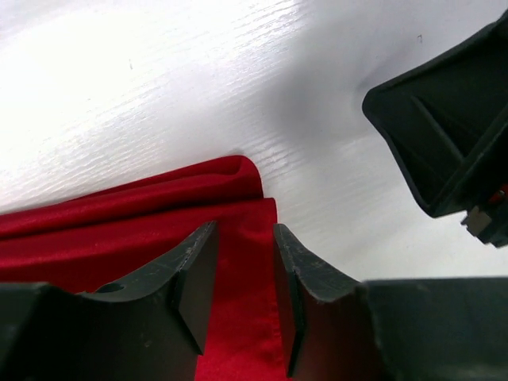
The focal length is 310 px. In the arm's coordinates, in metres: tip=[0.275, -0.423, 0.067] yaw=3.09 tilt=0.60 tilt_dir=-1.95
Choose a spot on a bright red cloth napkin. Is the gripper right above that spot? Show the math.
Bright red cloth napkin: pixel (80, 244)
Where the gripper would land: (234, 205)
Offset right in the image ≈ -0.087 m
Offset up in the image ≈ -0.017 m
Image right, in the arm's axes = (cos(yaw), sin(yaw)) = (cos(3.09), sin(3.09)) = (-0.999, 0.052)
Image up, in the arm's axes = (-sin(yaw), cos(yaw)) = (-0.052, -0.999)
Move = offset right × image right + offset up × image up = -0.087 × (-0.999, 0.052) + (-0.017) × (-0.052, -0.999) = (0.088, 0.012) m
Target = tip + move = (0.275, -0.423) + (0.088, 0.012) = (0.363, -0.411) m
Length of the move = √(0.088² + 0.012²) = 0.089 m
Lined up (within 0.02 m)? 0.089 ≥ 0.02, so no
